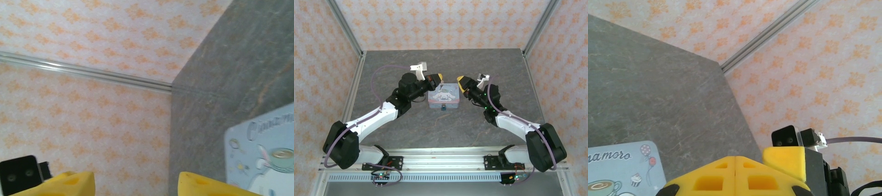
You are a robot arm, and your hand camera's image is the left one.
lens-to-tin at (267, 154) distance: 20.4 cm
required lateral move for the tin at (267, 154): Right
